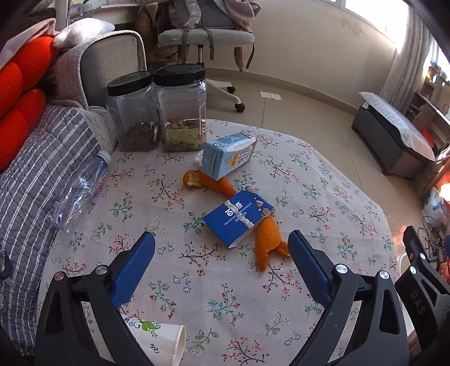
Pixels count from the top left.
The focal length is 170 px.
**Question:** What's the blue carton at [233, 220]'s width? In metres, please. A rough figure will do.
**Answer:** about 0.06 m

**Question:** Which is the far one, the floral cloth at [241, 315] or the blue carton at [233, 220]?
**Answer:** the blue carton

